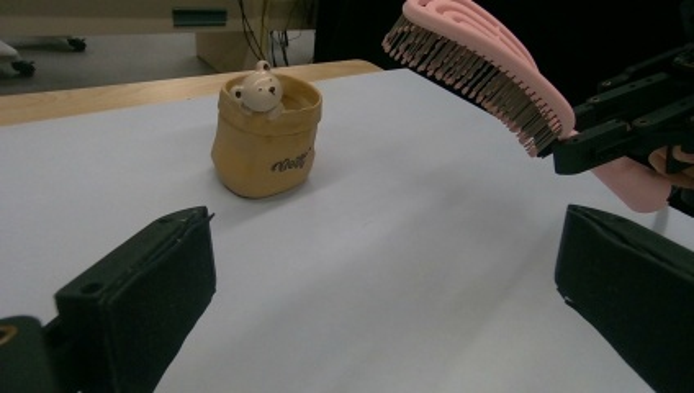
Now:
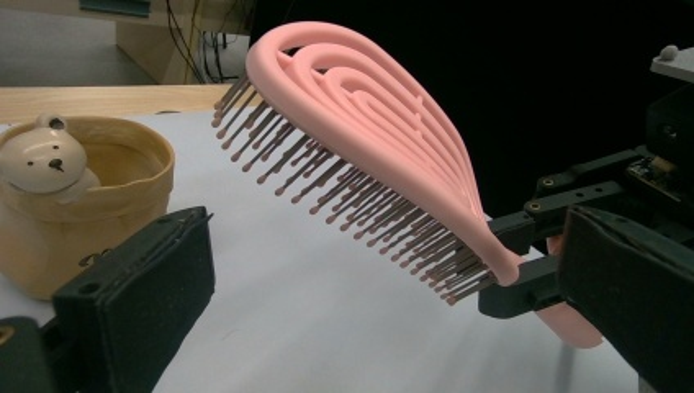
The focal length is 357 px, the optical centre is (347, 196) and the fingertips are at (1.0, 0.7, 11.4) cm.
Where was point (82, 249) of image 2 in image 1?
[274, 157]
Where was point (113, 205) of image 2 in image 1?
[293, 125]
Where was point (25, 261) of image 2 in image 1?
[240, 166]
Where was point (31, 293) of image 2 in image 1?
[239, 190]
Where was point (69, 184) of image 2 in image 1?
[274, 106]
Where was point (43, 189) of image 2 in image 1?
[262, 108]
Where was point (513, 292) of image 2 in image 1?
[578, 149]
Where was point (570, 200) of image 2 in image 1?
[624, 90]
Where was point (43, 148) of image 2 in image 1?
[264, 81]
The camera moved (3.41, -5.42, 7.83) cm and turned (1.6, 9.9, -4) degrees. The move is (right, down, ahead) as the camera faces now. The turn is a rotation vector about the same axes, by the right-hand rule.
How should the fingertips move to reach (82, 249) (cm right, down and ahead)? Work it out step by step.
In image 1: (274, 157)
Lens distortion: small
Without the rotation = (274, 157) rotated by (-1.6, -9.9, 4) degrees = (210, 158)
Shift in x = 210 − 82 = 128 px
Pixels from centre = 210 − 347 = -137 px
Depth = (focal length × move right − pixels from centre × move ahead) / shift = (357 × 3.41 − (-137) × 7.83) / 128 = (1217.37 − (-1072.71)) / 128 = 2290.08 / 128 = 17.9 cm
Right of the camera ≈ -13.5 cm
Down from the camera ≈ 2.7 cm
From the fingertips = (right, down, depth) − fingertips = (-13.5, 2.7, 17.9) − (1.0, 0.7, 11.4) = (-14.5, 2.0, 6.5) cm
If I closed now, would that point be between the fingertips? no
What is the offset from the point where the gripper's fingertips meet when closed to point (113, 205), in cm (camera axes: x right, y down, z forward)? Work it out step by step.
In image 1: (293, 125)
Lens distortion: small
Without the rotation = (293, 125) rotated by (-1.6, -9.9, 4) degrees = (233, 127)
Shift in x = 233 − 113 = 120 px
Pixels from centre = 233 − 347 = -114 px
Depth = (focal length × move right − pixels from centre × move ahead) / shift = (357 × 3.41 − (-114) × 7.83) / 120 = (1217.37 − (-892.62)) / 120 = 2109.99 / 120 = 17.6 cm
Right of the camera ≈ -11.7 cm
Down from the camera ≈ 0.4 cm
From the fingertips = (right, down, depth) − fingertips = (-11.7, 0.4, 17.6) − (1.0, 0.7, 11.4) = (-12.7, -0.3, 6.2) cm
If I closed now, would that point be between the fingertips? no
